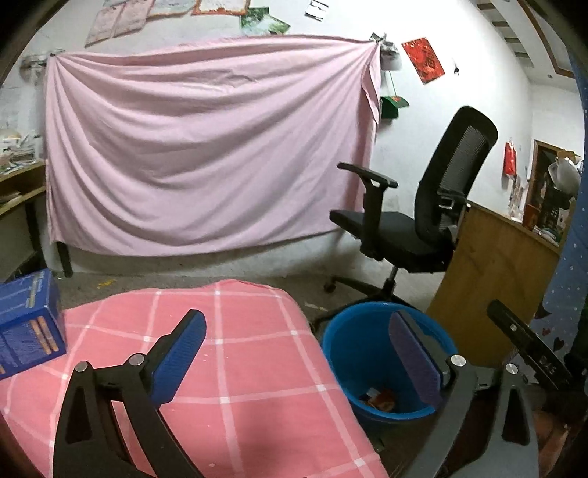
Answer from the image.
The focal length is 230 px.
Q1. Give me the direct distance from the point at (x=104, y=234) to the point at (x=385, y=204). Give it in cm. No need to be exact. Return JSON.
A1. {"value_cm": 154}

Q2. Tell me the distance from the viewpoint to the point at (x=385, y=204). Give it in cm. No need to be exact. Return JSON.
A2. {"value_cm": 126}

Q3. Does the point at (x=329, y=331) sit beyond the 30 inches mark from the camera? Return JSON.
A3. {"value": false}

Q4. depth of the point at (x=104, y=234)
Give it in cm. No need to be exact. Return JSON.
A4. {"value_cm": 79}

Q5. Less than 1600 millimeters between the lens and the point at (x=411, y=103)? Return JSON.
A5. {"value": true}

